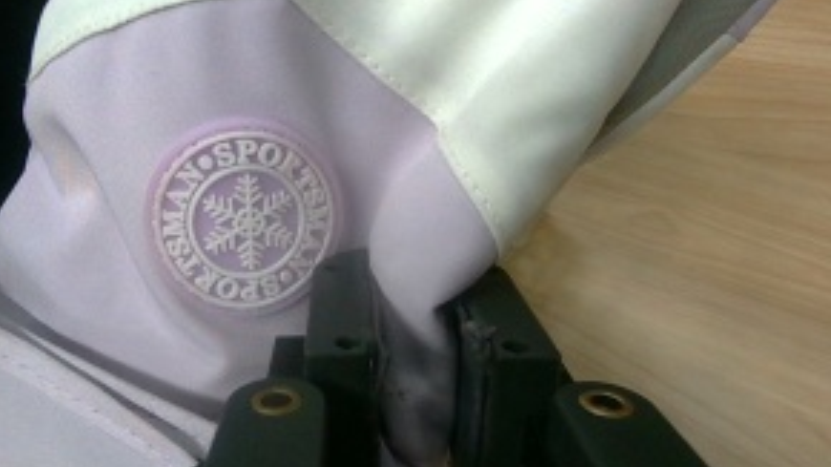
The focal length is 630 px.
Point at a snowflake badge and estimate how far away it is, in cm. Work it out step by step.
Pixel: (245, 222)
Edge pixels: (165, 169), (317, 266)
Size in pixels = √((317 - 165)² + (266 - 169)²) = 180 px
Real size ≈ 2.7 cm
Distance = focal length · real size / size in pixels = 630 · 2.7 / 180 = 9.4 cm
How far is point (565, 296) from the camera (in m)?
0.28
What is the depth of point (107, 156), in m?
0.09
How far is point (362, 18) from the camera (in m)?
0.09
